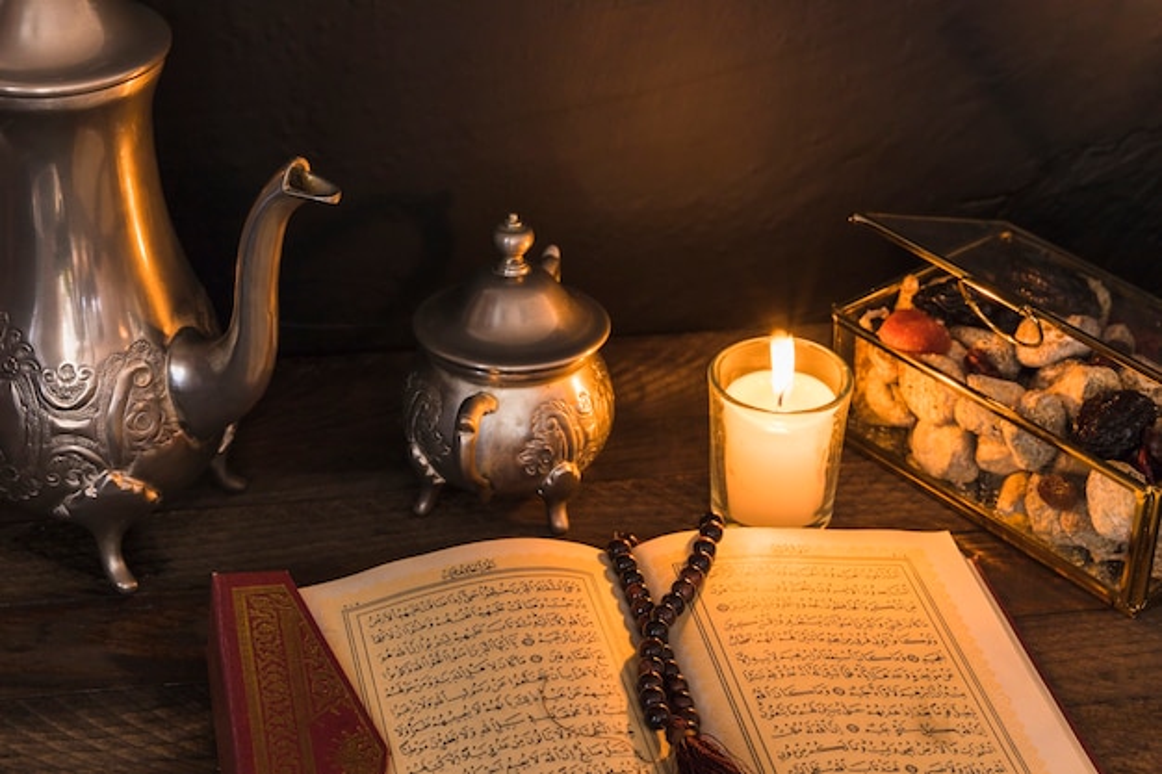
how far away is the glass candle holder from the camera in this shot
Give it in meters.
Answer: 0.841m.
Width across the teapot lid near [513, 314], please. Give it in meters.
Answer: 0.067m.
Before I do anything, I need to know how wide the glass candle holder is. Give it in meters.
Answer: 0.047m.
